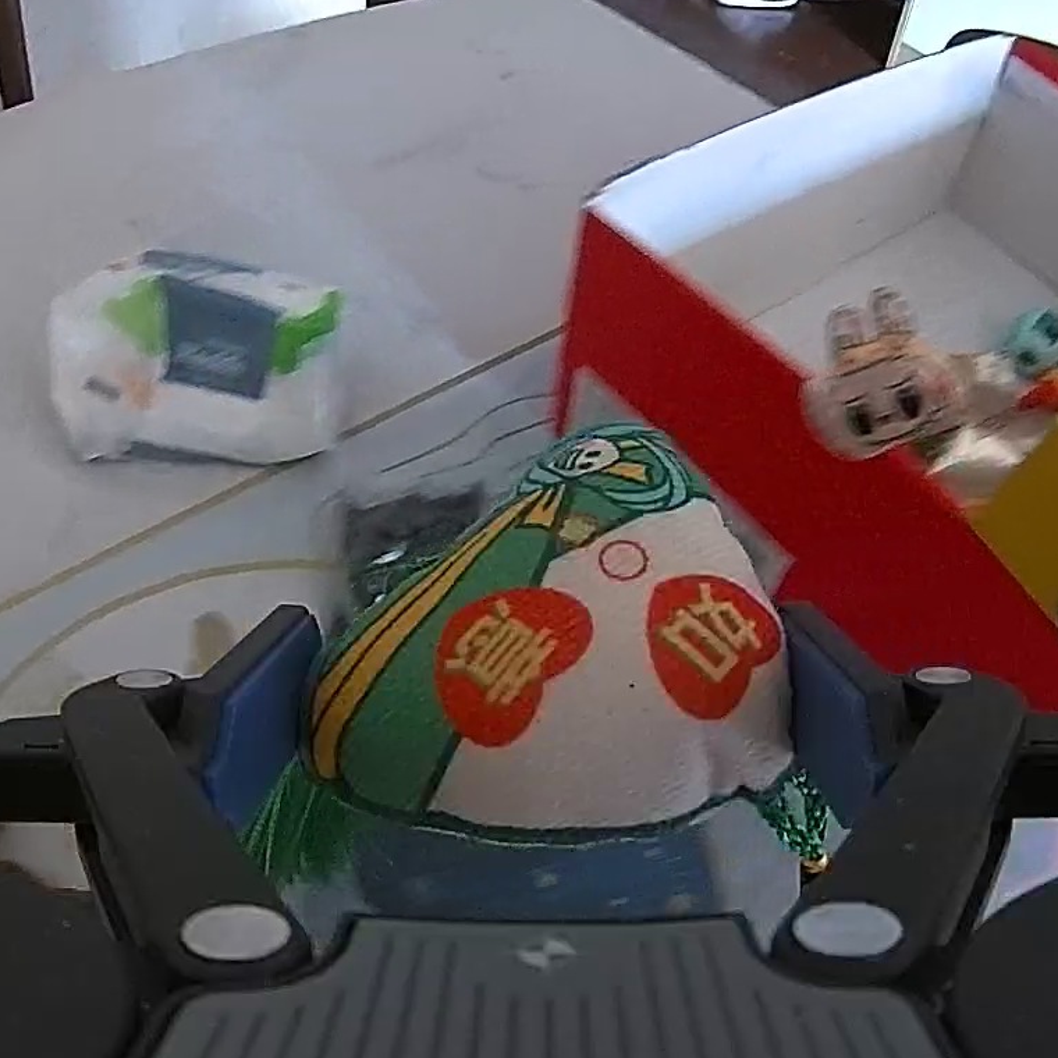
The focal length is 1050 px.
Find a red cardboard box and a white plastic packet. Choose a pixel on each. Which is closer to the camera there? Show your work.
Red cardboard box: at (975, 180), depth ≈ 50.2 cm
White plastic packet: at (171, 350), depth ≈ 35.2 cm
Comparison: 35.2 < 50.2
Closer: white plastic packet
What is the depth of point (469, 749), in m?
0.12
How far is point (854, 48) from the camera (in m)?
2.25
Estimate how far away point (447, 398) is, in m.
0.40
